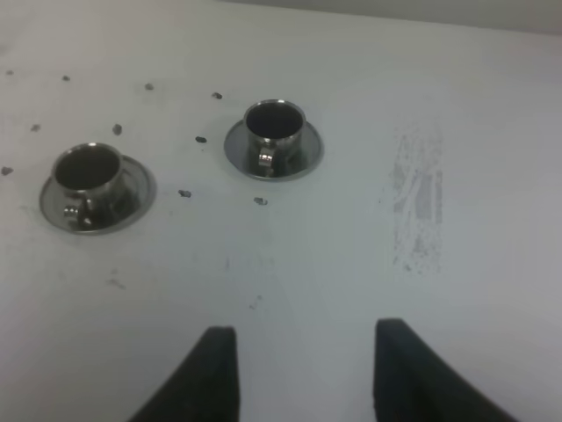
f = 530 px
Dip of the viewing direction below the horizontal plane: 49°
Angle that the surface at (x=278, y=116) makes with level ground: 14°
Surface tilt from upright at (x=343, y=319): 90°
